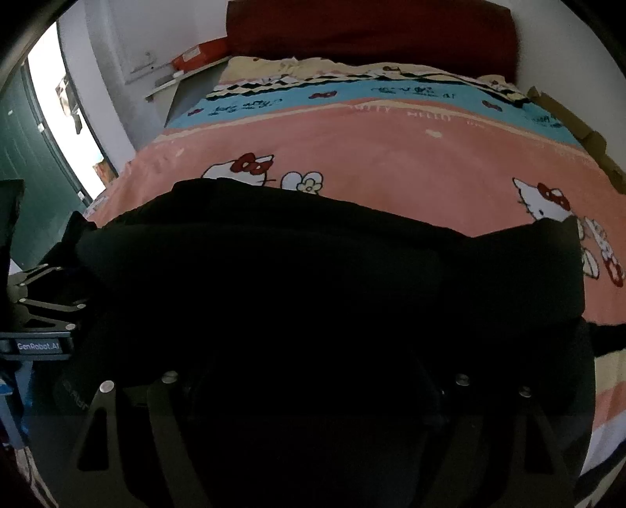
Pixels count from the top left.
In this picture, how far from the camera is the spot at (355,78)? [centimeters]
65.1 cm
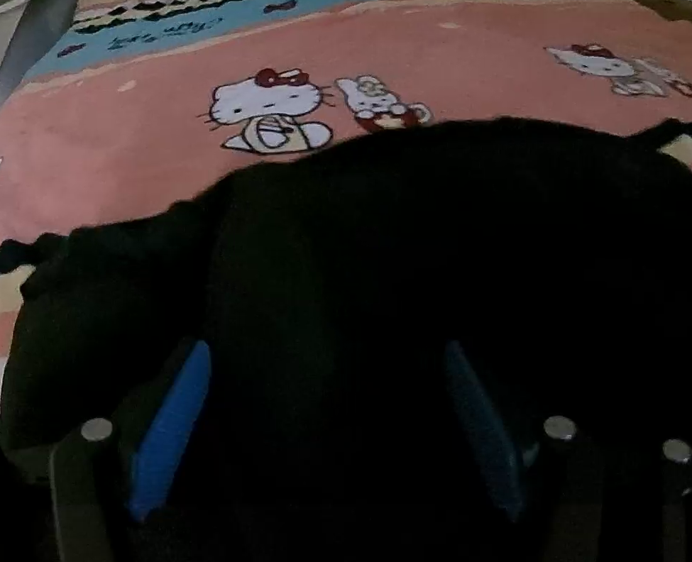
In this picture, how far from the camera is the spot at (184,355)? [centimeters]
10.3 cm
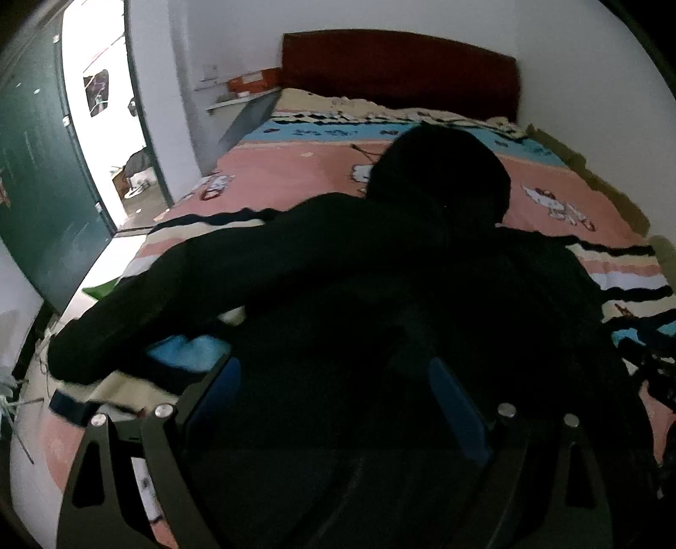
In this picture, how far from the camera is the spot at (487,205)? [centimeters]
40.4 cm
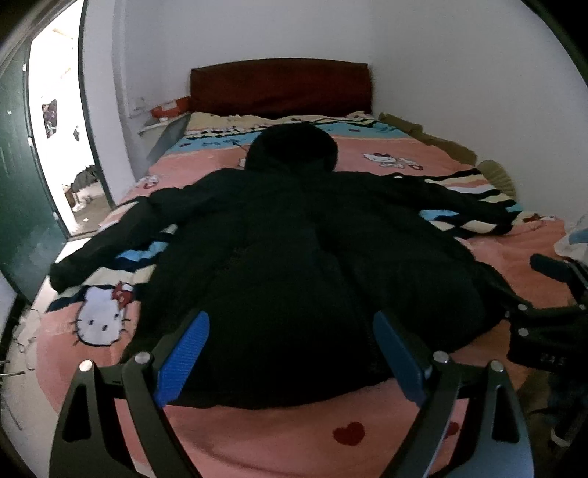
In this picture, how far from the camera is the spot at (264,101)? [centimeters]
146.1 cm
